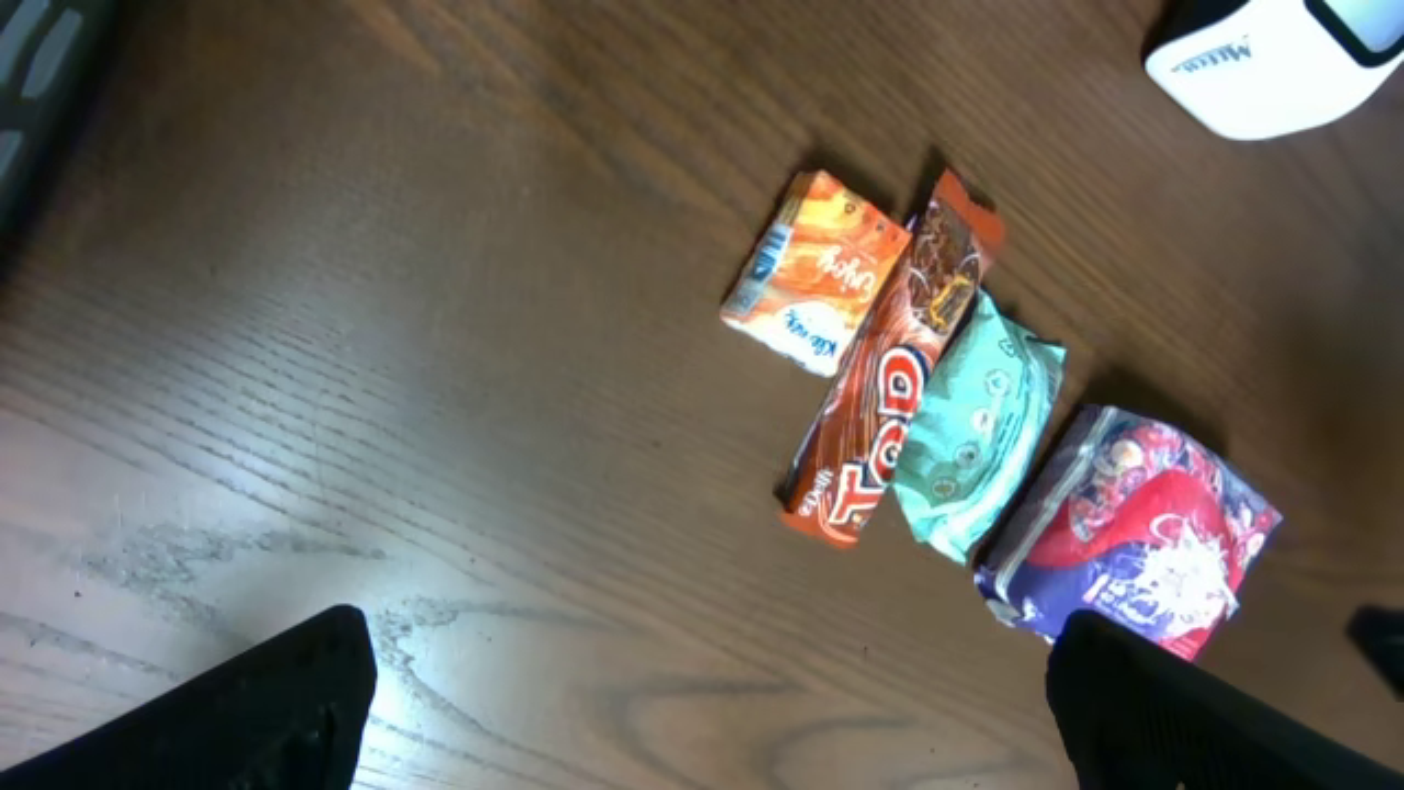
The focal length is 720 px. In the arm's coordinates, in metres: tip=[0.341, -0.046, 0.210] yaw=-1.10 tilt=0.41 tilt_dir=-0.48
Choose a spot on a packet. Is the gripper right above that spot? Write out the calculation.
Packet: pixel (845, 459)
Spot straight below the gripper: (526, 366)
Offset right in the image ≈ 0.140 m
Offset up in the image ≈ -0.047 m
Image right, in the arm's axes = (cos(yaw), sin(yaw)) = (cos(-1.10), sin(-1.10)) = (0.454, -0.891)
Image up, in the arm's axes = (-sin(yaw), cos(yaw)) = (0.891, 0.454)
Move = offset right * image right + offset up * image up = 0.140 * (0.454, -0.891) + (-0.047) * (0.891, 0.454) = (0.022, -0.146) m
Target = tip + move = (0.341, -0.046) + (0.022, -0.146) = (0.363, -0.192) m
Distance to move = sqrt(0.022^2 + (-0.146)^2) = 0.148 m
Lined up (within 0.02 m)? 0.148 >= 0.02, so no
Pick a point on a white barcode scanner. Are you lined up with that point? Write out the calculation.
White barcode scanner: pixel (1269, 64)
Spot straight below the gripper: (526, 366)
Offset right in the image ≈ 0.316 m
Offset up in the image ≈ 0.132 m
Image right, in the arm's axes = (cos(yaw), sin(yaw)) = (cos(-1.10), sin(-1.10)) = (0.454, -0.891)
Image up, in the arm's axes = (-sin(yaw), cos(yaw)) = (0.891, 0.454)
Move = offset right * image right + offset up * image up = 0.316 * (0.454, -0.891) + 0.132 * (0.891, 0.454) = (0.261, -0.222) m
Target = tip + move = (0.341, -0.046) + (0.261, -0.222) = (0.602, -0.268) m
Distance to move = sqrt(0.261^2 + (-0.222)^2) = 0.343 m
Lined up (within 0.02 m)? 0.343 >= 0.02, so no
